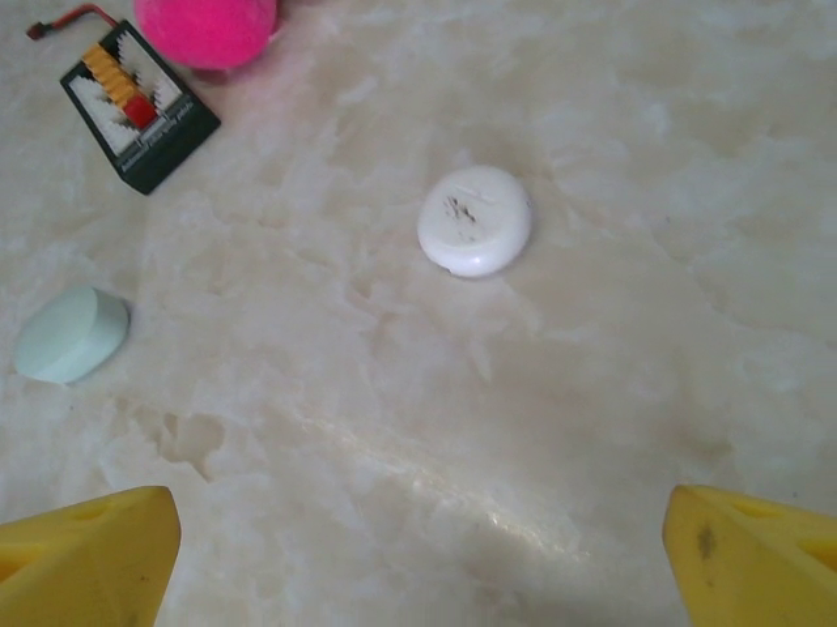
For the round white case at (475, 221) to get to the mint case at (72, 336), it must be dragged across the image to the left.
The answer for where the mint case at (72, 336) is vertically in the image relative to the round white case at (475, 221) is down.
